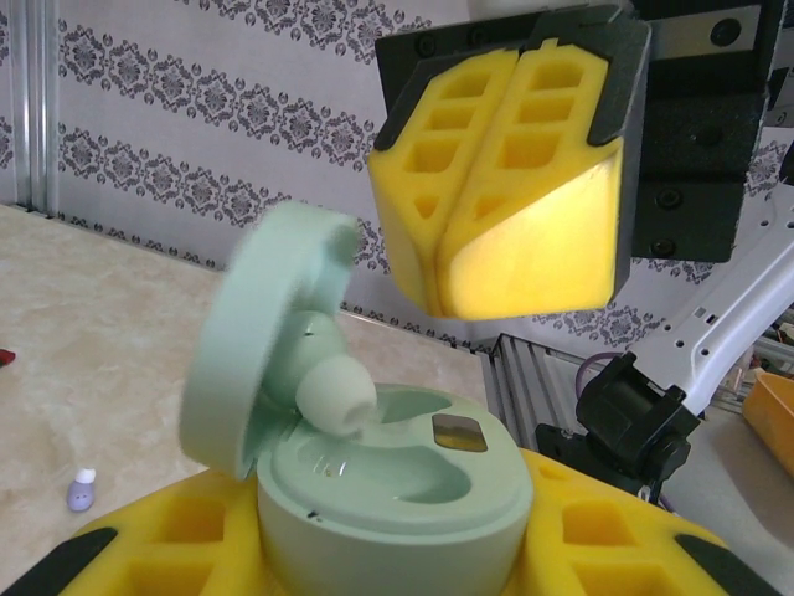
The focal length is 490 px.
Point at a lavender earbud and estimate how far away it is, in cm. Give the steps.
Position in the image: (82, 492)
Endpoints: (79, 512), (82, 469)
Apparent size = √((82 - 79)² + (512 - 469)²) = 43 px
True size ≈ 2.8 cm
Distance = focal length × true size / apparent size = 490 × 2.8 / 43 = 31.9 cm
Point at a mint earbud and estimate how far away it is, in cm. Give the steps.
Position in the image: (333, 400)
Endpoints: (300, 412), (346, 339)
Apparent size = √((346 - 300)² + (412 - 339)²) = 86 px
True size ≈ 1.3 cm
Distance = focal length × true size / apparent size = 490 × 1.3 / 86 = 7.4 cm
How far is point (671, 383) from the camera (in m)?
0.382
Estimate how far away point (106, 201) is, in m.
0.725
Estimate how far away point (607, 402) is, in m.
0.409
